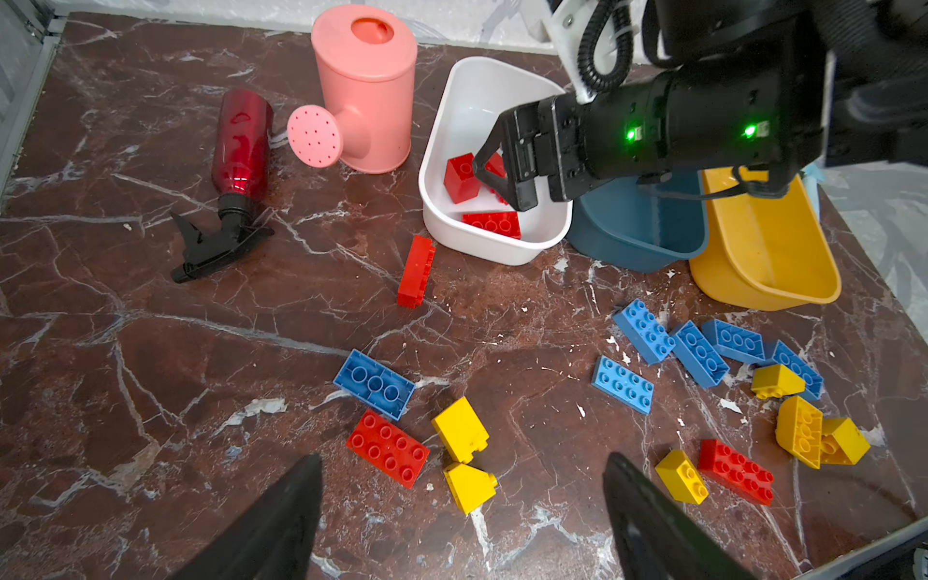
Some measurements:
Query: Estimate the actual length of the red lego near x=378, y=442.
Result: 6.3 centimetres.
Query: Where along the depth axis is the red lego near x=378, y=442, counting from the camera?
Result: 27.1 centimetres.
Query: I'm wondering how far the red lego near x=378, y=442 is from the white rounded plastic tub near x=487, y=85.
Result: 41.8 centimetres.
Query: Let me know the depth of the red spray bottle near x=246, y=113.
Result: 33.1 centimetres.
